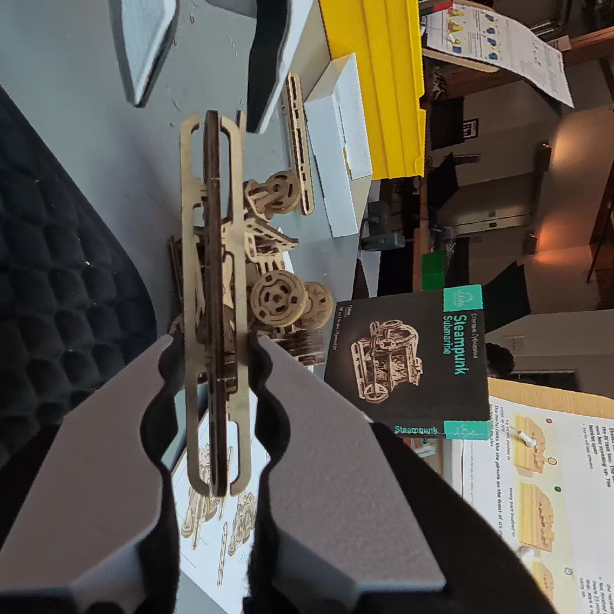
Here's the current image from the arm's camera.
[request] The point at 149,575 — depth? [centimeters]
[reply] That's 6.2 cm.
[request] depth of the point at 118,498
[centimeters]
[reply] 6.8 cm from the camera.
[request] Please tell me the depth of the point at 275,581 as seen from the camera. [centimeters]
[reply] Maybe 6.8 cm.
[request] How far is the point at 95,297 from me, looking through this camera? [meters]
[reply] Around 0.167 m.
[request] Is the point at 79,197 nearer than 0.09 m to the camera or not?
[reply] No.
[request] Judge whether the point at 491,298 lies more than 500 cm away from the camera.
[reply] No.
